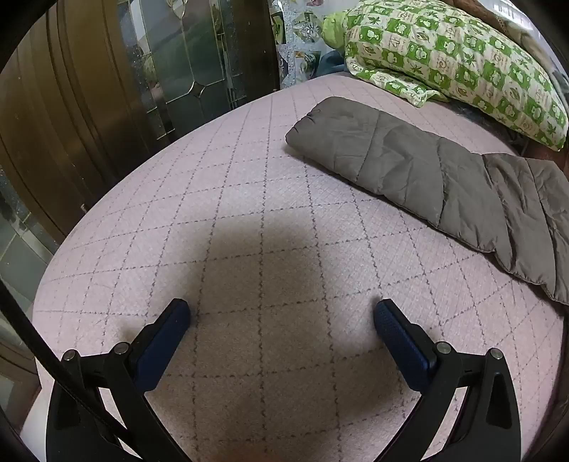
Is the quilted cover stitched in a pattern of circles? No, the stitching forms squares.
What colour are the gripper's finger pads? Dark blue.
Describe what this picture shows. A two-fingered gripper is held over a pale quilted surface, with a strip of grey-brown fabric and a green and white patterned cloth item further back, and brown panelling with patterned glass on the left.
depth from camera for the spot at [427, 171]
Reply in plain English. Around 14 centimeters.
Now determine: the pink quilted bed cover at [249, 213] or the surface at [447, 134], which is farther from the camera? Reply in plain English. The surface at [447, 134] sits farther back.
